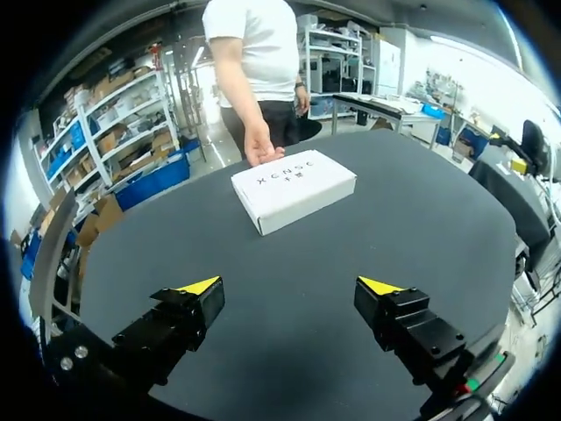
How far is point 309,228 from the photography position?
11.97 inches

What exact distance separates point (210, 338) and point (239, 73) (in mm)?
613

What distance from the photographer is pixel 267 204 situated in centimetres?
29.5

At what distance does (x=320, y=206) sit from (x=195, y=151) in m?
2.35

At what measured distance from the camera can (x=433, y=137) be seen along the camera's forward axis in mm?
1477

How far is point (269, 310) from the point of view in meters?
0.21

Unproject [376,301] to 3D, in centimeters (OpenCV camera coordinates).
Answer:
(4.2, 4.1, 7.6)

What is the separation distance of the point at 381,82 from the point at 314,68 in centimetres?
159.0

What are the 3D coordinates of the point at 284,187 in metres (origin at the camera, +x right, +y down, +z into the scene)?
(-0.008, -0.053, 0.326)

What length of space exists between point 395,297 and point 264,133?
1.416 ft

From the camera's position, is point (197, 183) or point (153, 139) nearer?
point (197, 183)

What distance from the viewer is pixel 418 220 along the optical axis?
0.30m

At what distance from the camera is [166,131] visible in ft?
6.14

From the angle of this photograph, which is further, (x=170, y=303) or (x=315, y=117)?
(x=315, y=117)

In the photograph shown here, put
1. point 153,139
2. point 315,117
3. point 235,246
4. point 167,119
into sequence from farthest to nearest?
point 315,117
point 153,139
point 167,119
point 235,246

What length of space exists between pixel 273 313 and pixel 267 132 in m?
0.39

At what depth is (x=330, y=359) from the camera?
161 mm

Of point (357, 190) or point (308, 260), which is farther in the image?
point (357, 190)

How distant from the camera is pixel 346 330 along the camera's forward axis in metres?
0.18

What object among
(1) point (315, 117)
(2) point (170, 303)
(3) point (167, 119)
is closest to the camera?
(2) point (170, 303)

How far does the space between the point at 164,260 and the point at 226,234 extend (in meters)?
0.13

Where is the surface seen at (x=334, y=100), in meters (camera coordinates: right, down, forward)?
(0.419, -1.071, 1.418)

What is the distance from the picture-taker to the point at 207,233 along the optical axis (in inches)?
12.21
